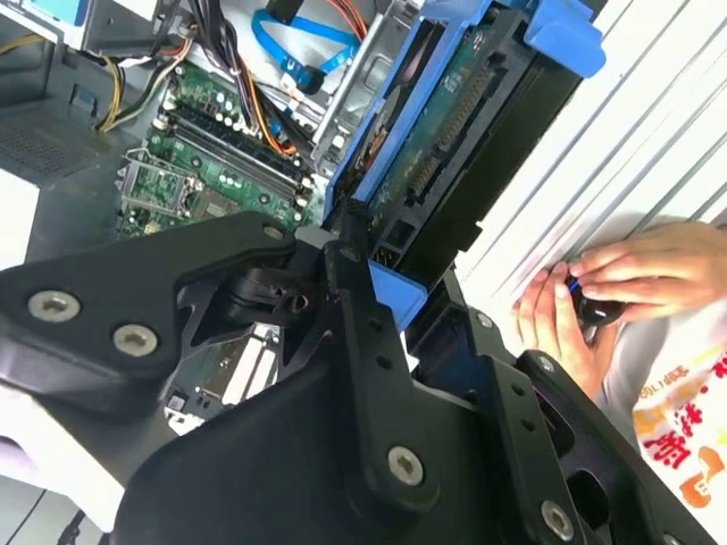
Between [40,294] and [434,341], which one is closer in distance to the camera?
[40,294]

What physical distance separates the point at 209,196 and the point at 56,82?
0.577 ft

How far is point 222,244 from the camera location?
3.87 inches

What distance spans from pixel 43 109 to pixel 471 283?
0.457 meters

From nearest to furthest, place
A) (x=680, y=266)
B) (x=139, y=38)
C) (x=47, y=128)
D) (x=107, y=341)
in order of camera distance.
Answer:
(x=107, y=341) < (x=139, y=38) < (x=47, y=128) < (x=680, y=266)

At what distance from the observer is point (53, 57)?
416mm

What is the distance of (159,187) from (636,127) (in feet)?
1.551

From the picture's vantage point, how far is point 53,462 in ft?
0.203

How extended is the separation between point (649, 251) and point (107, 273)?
1.548ft

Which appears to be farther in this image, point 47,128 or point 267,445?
point 47,128

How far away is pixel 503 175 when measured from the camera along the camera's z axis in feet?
0.370

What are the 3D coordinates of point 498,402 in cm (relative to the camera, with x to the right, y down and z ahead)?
(2.6, 2.5, 8.5)

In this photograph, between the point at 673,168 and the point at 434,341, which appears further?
the point at 673,168

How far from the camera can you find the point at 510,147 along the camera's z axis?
0.358 feet

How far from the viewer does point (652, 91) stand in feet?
1.342

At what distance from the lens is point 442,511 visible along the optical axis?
0.066 meters

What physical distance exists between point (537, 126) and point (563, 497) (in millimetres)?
79

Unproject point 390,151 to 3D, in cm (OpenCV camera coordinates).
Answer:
(0.9, -3.7, 14.2)

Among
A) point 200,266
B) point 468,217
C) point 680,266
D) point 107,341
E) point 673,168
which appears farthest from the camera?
point 673,168

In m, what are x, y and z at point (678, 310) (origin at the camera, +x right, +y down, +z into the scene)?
(0.307, 0.039, 0.431)

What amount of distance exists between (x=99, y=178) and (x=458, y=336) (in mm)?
391

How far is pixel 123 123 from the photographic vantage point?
0.441m

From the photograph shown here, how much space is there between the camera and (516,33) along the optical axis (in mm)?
98
